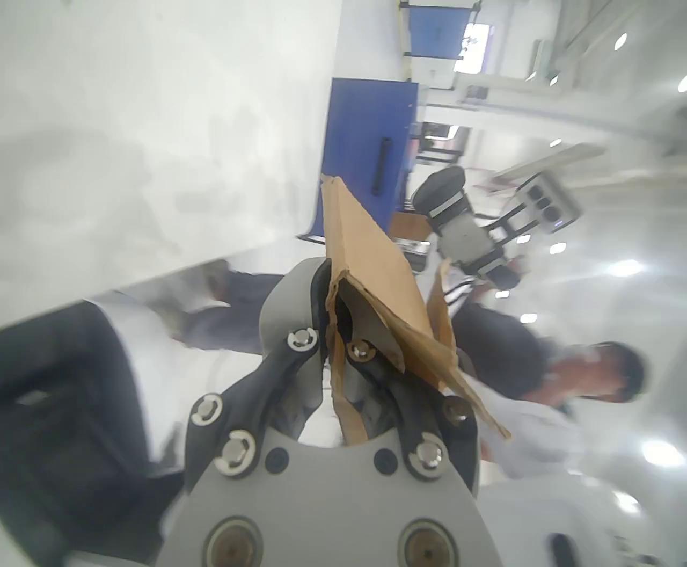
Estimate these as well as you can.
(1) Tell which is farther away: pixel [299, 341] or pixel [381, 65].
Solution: Pixel [381, 65]
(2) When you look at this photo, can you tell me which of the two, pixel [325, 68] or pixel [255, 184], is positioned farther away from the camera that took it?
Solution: Pixel [325, 68]
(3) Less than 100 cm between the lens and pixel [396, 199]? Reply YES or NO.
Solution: YES
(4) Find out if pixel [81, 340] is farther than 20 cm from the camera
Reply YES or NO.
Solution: YES
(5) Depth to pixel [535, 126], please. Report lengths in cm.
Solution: 470.6 cm
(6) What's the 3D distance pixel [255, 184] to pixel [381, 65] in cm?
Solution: 429.5 cm
